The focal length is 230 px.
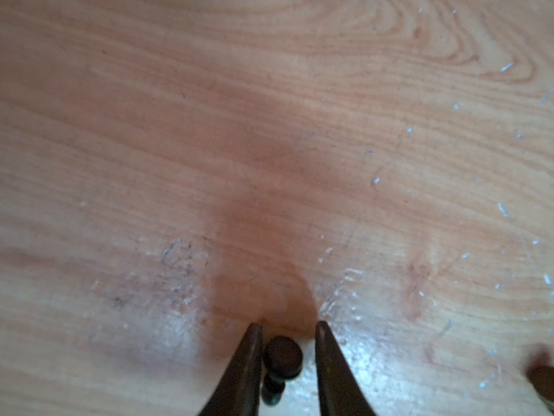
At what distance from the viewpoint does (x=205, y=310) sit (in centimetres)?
9.4

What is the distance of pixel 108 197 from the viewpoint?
0.292ft

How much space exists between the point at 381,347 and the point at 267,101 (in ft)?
0.35

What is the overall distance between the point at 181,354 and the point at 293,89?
0.350ft

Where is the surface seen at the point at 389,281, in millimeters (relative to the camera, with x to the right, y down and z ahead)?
(48, 29, 98)

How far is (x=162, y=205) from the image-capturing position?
90 mm

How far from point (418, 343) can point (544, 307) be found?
6.3cm

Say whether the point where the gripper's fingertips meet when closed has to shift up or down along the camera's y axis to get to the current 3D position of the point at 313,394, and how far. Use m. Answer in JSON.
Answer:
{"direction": "down", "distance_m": 0.025}

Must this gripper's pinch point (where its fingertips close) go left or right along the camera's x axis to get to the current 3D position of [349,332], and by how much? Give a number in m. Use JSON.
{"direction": "right", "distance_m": 0.027}

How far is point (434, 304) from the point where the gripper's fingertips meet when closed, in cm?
6.5

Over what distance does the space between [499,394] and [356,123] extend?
0.13 meters

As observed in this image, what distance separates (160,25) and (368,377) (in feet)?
0.51

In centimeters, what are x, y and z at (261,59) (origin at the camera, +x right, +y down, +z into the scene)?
(-0.6, -5.4, 8.8)

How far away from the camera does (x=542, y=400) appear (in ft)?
0.35

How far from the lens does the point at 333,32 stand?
0.09m

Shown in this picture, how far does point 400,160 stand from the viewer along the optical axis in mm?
94

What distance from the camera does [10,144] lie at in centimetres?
8.6

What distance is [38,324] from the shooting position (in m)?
0.09

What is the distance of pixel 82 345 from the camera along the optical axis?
9.2 cm

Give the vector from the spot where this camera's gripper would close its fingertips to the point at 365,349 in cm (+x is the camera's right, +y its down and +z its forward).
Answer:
(3.3, 0.9, 0.3)

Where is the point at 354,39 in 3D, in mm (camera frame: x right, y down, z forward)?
(31, -63, 90)
